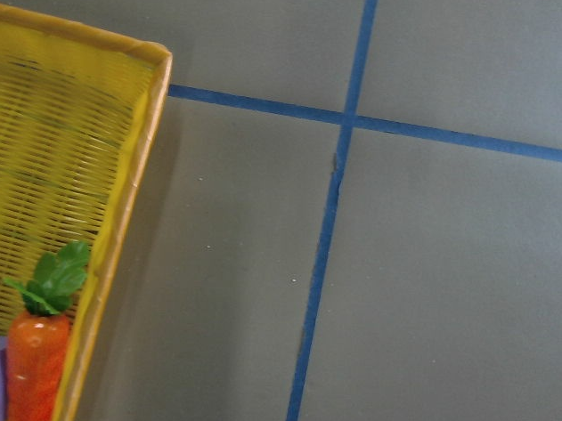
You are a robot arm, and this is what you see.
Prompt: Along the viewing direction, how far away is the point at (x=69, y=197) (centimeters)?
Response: The point at (x=69, y=197) sits about 34.2 cm away.

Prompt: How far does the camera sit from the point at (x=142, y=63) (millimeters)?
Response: Roughly 286 mm.

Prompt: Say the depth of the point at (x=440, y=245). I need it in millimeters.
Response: 347 mm, roughly.

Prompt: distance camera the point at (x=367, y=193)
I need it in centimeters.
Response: Around 34.6 cm.

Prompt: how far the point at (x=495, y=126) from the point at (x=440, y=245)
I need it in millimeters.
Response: 108 mm

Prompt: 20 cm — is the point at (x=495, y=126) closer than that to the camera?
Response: no

